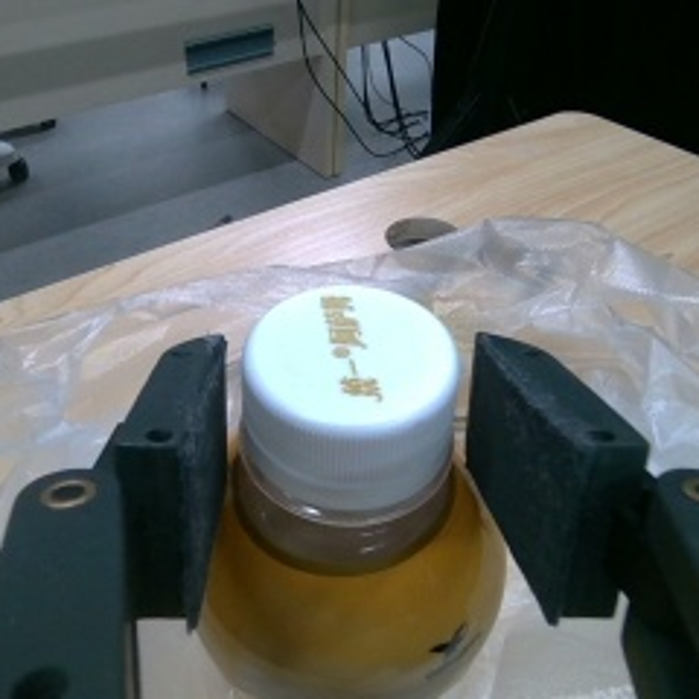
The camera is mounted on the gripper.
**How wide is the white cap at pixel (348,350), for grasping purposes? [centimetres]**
2.3 centimetres

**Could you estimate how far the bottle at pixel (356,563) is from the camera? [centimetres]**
7.8 centimetres

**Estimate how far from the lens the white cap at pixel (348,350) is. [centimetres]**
7.3 centimetres

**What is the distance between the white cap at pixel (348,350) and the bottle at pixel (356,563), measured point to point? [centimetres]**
2.7 centimetres

